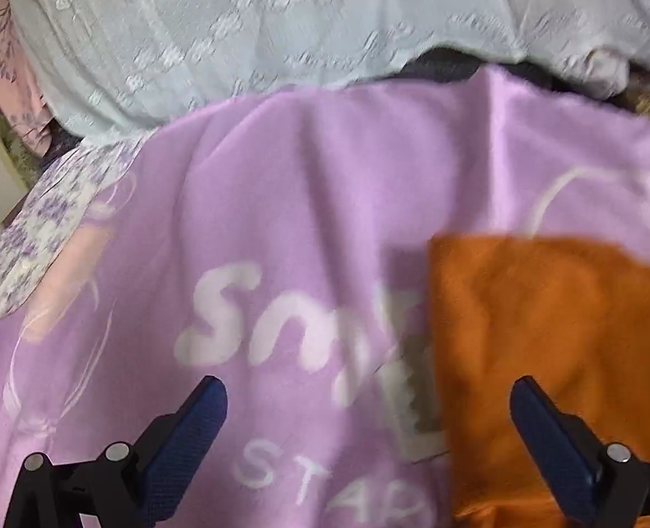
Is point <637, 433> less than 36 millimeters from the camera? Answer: no
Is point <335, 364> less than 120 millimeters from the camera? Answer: no
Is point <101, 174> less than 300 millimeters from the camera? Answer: no
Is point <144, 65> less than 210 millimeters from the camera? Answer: no
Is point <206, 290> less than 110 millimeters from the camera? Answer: no
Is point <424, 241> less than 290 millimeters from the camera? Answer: yes
